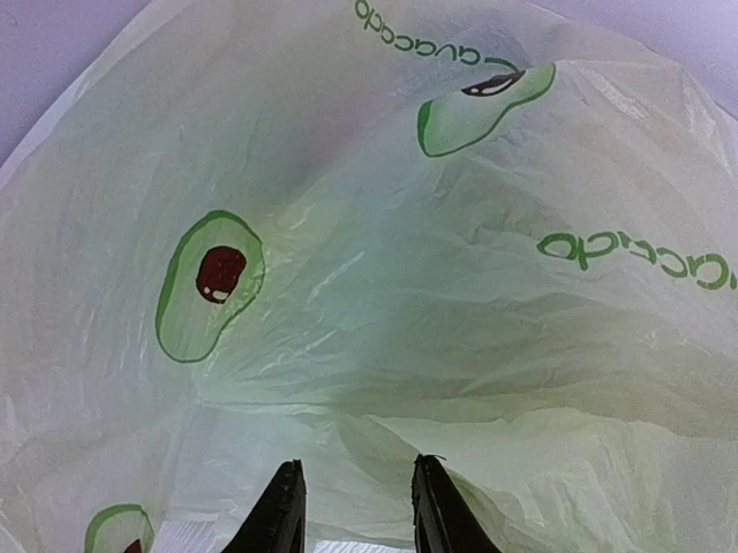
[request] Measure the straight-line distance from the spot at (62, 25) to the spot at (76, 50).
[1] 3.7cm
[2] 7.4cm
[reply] 1
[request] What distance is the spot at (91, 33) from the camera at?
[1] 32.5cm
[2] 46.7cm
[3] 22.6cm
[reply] 1
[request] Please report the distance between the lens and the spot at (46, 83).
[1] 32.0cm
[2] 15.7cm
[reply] 1
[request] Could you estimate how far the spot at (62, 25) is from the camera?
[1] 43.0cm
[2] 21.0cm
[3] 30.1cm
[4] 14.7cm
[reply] 3
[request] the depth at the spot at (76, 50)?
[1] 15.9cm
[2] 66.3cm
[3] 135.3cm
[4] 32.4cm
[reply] 4
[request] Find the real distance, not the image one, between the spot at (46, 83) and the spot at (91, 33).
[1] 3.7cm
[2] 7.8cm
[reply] 2
